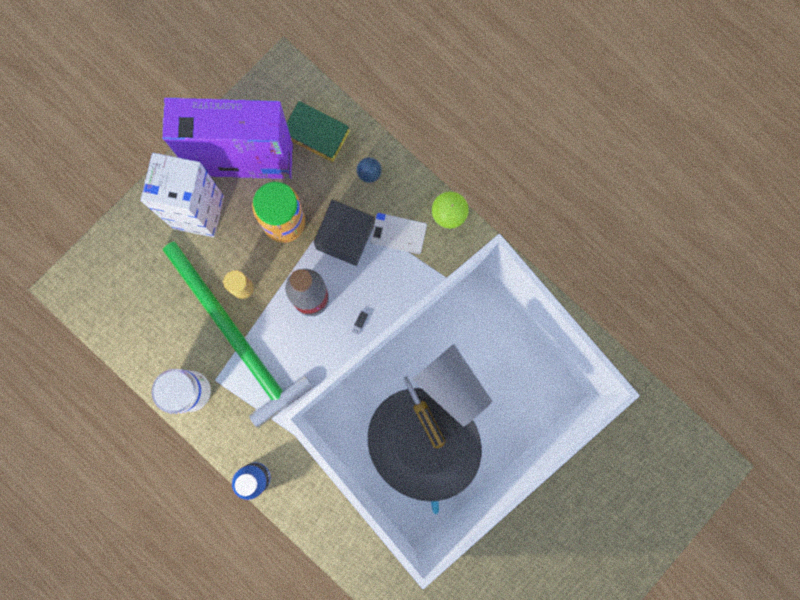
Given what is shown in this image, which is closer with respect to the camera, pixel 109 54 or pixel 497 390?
pixel 497 390

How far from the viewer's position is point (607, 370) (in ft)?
3.79

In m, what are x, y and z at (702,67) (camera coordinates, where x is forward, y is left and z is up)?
(2.440, -0.903, 0.694)

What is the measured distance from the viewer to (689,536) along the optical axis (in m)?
1.34

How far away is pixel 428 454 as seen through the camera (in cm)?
124.1

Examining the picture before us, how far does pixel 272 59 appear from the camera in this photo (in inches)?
55.32

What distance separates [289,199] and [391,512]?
52.7 cm

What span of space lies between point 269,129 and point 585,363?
0.58m

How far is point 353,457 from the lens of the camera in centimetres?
133.1

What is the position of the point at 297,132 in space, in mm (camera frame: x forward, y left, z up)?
(1364, 171, 280)

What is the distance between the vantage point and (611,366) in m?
1.15

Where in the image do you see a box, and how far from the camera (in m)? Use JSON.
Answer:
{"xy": [344, 232], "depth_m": 1.302}

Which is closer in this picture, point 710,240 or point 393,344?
point 393,344

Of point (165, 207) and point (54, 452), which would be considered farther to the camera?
point (54, 452)

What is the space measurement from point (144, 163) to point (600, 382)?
159.3 cm

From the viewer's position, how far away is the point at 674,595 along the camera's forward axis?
89.02 inches

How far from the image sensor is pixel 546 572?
1327 mm

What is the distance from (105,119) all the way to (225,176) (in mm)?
1158
